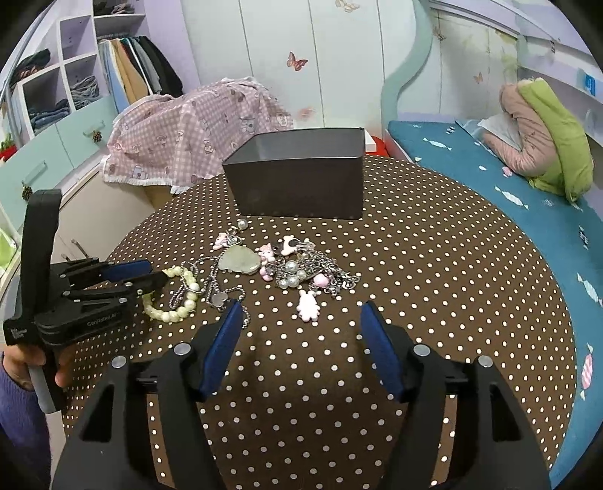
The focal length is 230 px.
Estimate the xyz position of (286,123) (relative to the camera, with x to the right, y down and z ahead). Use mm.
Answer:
(-82, -660, 1128)

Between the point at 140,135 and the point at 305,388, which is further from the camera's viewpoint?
the point at 140,135

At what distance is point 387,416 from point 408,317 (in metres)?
0.072

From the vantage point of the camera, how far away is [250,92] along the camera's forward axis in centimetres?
93.6

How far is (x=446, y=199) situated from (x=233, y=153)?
10.05 inches

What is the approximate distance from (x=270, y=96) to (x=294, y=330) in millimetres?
1222

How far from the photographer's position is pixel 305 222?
0.792 ft

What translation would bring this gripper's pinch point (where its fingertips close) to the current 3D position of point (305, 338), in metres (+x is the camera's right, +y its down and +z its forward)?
(0.001, 0.027, 0.023)

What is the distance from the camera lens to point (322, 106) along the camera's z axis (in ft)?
4.150

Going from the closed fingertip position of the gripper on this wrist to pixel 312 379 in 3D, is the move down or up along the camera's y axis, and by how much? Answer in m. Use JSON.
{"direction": "down", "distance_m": 0.048}

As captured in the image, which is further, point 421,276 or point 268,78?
point 268,78

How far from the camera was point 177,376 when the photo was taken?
5.8cm

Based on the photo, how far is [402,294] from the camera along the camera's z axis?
0.163m

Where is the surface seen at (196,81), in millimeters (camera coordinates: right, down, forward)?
(-649, -1020, 1071)

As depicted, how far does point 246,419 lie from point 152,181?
1.025 metres

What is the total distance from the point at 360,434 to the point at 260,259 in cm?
15.9

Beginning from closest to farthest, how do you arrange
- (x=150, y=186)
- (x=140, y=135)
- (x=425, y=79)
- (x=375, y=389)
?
(x=375, y=389)
(x=140, y=135)
(x=150, y=186)
(x=425, y=79)

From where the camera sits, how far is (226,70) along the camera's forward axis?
1084 millimetres

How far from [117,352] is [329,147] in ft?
1.012

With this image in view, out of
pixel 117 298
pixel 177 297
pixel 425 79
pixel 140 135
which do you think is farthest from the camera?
pixel 425 79

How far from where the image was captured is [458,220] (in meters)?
0.208

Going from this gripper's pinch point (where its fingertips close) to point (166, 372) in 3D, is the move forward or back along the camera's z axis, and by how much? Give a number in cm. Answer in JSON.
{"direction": "back", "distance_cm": 7.1}

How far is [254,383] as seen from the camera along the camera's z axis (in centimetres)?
13.2

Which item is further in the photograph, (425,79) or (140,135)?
(425,79)

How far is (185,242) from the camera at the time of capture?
25.2 cm

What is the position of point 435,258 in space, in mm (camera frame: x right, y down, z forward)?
(118, 11, 181)

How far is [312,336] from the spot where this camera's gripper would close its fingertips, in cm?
3.6
